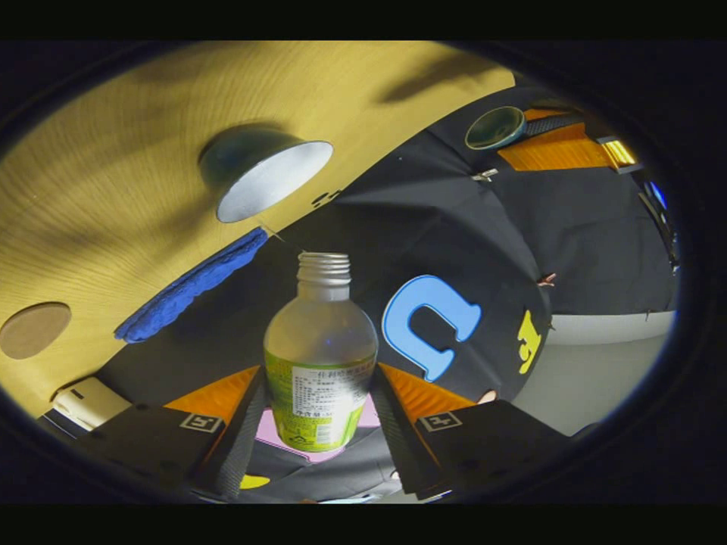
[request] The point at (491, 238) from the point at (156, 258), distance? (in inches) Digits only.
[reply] 30.1
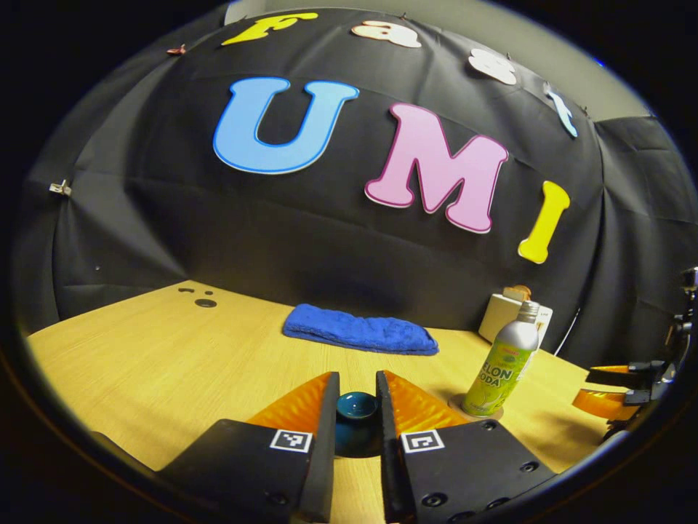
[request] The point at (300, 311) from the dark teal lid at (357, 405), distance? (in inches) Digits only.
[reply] 17.6
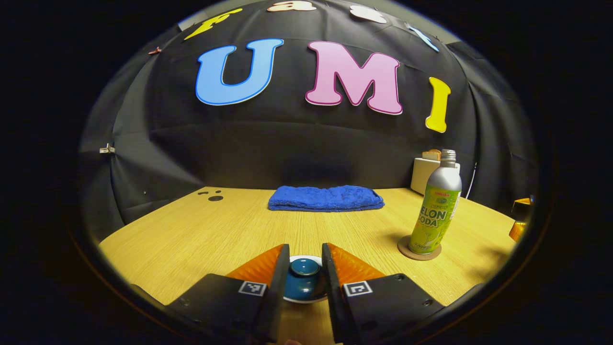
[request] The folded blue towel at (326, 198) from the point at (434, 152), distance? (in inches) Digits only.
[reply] 21.3
